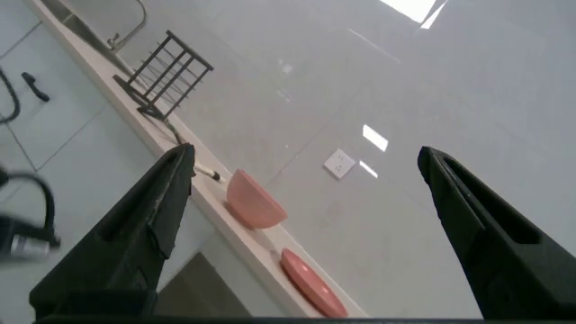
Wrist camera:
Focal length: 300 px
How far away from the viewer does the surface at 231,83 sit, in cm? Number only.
127.0
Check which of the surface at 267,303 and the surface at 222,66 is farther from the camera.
surface at 222,66
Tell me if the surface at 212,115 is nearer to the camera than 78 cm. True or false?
false
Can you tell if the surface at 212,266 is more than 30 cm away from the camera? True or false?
true
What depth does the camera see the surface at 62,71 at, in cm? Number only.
70.2
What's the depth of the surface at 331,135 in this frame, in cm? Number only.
109.0
